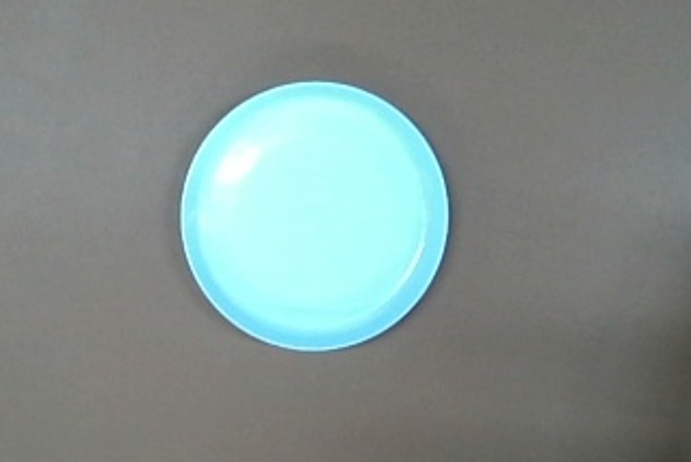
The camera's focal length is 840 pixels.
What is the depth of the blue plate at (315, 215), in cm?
58.4
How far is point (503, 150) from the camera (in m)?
0.59
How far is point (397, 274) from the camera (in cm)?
59.6
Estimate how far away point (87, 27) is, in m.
0.59
